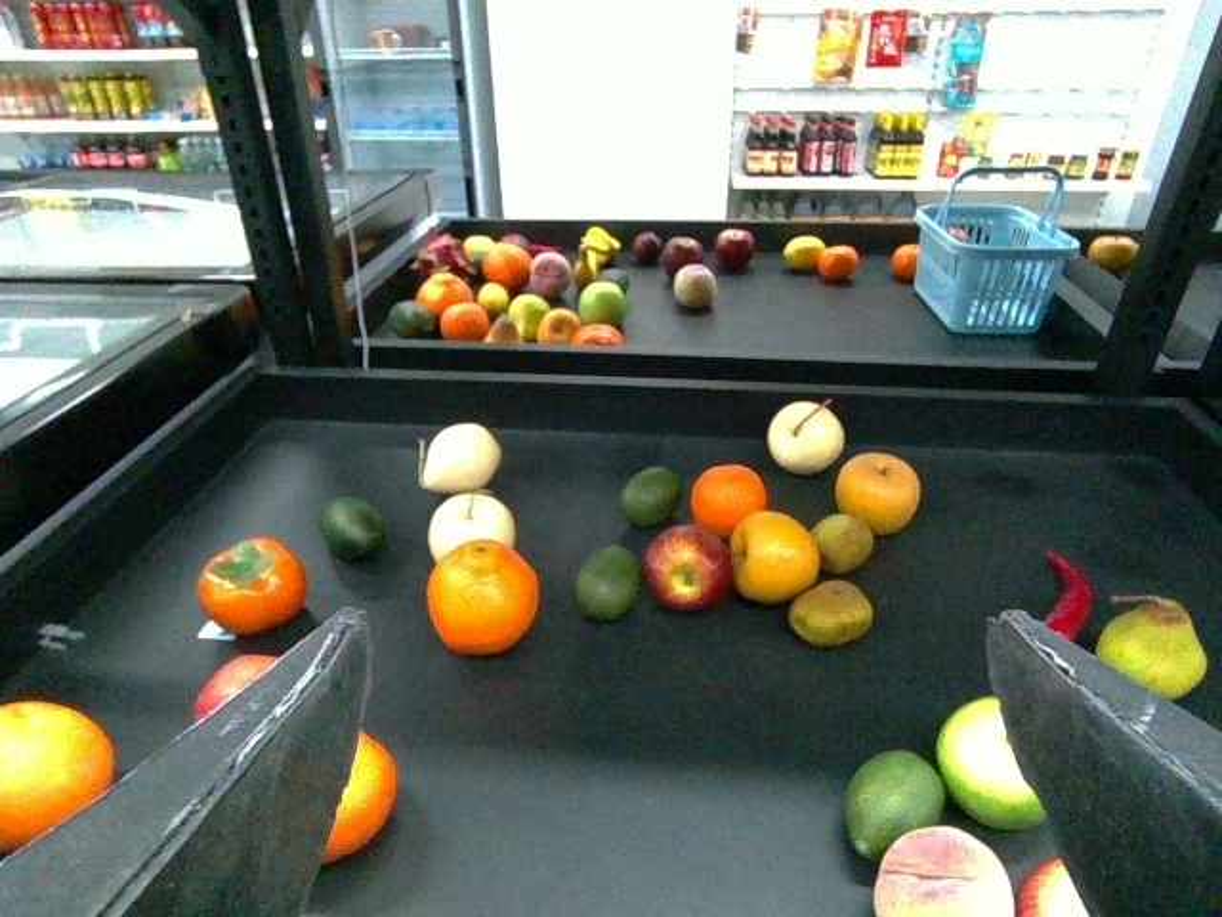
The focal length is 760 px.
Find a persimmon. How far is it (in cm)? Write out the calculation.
Location: (252, 585)
Opposite edges: (233, 547), (273, 628)
Size in pixels = √((273 − 233)² + (628 − 547)²) = 90 px
Physical size ≈ 8.1 cm
Distance = focal length × physical size / size in pixels = 760 × 8.1 / 90 = 68.4 cm
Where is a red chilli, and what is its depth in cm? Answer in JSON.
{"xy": [1072, 593], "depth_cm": 68.1}
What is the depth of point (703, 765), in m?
0.57
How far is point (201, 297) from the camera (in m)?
1.04
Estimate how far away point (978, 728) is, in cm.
51.3
